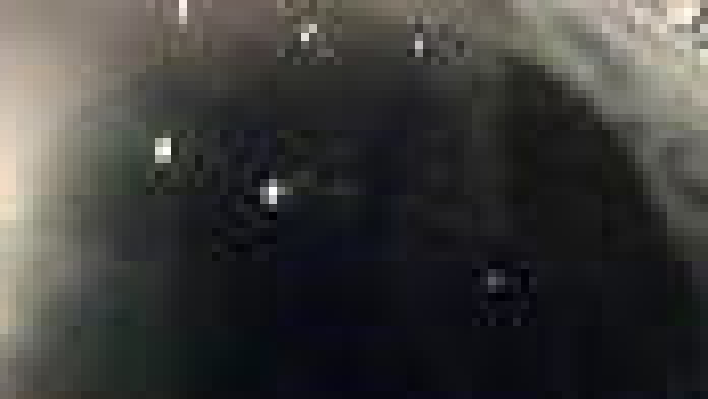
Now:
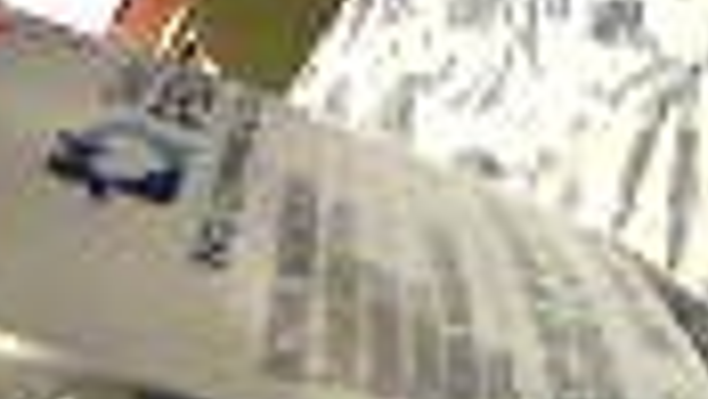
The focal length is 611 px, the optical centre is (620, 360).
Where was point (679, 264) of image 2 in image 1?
out of view
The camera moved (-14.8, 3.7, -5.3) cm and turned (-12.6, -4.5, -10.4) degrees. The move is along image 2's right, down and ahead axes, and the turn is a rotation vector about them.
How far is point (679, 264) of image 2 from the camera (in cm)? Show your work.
Same point in image 1: out of view, so can't triangulate
Depth ≈ 24.1 cm
